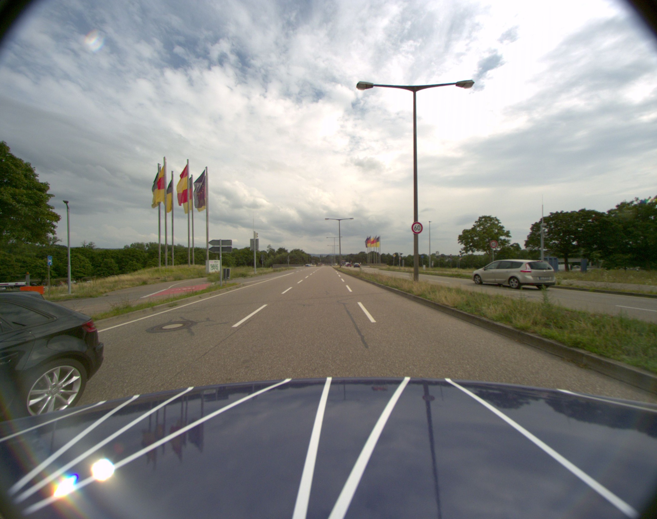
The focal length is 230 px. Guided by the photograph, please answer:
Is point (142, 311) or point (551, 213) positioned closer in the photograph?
point (142, 311)

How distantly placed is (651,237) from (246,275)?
59735mm

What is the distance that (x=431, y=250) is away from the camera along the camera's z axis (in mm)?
39697

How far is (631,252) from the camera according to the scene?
3863 cm

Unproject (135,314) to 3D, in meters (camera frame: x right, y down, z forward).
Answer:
(-6.50, 1.75, 7.71)

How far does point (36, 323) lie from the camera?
7.92ft

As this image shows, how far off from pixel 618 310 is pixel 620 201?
54355mm

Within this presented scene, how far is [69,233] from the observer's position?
16.3 m

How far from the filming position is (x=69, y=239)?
1630 cm

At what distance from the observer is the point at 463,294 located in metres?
8.56

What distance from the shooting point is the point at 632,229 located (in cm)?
3614

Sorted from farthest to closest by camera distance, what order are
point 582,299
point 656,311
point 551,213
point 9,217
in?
point 551,213 > point 9,217 > point 582,299 > point 656,311

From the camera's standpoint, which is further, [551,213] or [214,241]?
[551,213]

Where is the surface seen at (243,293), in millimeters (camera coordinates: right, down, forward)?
(-4964, 1791, 13288)

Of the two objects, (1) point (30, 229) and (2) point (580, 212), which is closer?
(1) point (30, 229)

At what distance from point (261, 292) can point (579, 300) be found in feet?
46.3

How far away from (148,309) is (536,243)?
2076 inches

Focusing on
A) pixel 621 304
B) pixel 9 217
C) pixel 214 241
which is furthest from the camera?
pixel 9 217

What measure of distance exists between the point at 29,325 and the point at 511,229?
54047 millimetres

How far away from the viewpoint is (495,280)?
13.8m

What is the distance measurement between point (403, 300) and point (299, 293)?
568cm

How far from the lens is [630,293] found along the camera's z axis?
1013 centimetres

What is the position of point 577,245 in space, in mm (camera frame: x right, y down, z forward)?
(40903, -2793, 38094)
